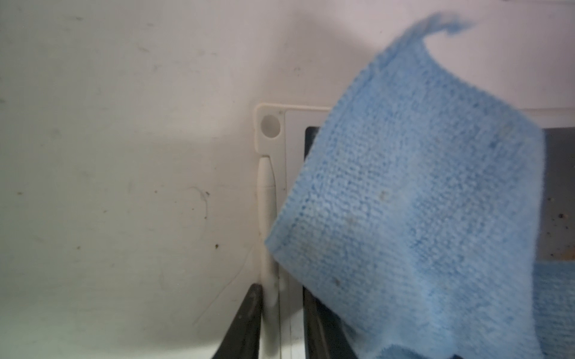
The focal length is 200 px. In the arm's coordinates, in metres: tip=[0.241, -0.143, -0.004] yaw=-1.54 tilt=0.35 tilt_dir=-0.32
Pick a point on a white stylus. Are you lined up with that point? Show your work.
White stylus: pixel (266, 199)
Spot straight below the gripper: (284, 290)
Error right in the image ≈ -0.008 m
Error up in the image ≈ 0.044 m
Image right, in the arm's axes = (cos(yaw), sin(yaw)) = (cos(-1.54), sin(-1.54)) = (0.031, -1.000)
Image up, in the arm's axes = (-sin(yaw), cos(yaw)) = (1.000, 0.031)
Move = error right × image right + error up × image up = -0.008 × (0.031, -1.000) + 0.044 × (1.000, 0.031) = (0.044, 0.009) m
New position = tip + move = (0.241, -0.143) + (0.044, 0.009) = (0.285, -0.134) m
Distance to move = √(0.044² + 0.009²) = 0.045 m
Lined up (within 0.02 m)? 0.045 ≥ 0.02, so no
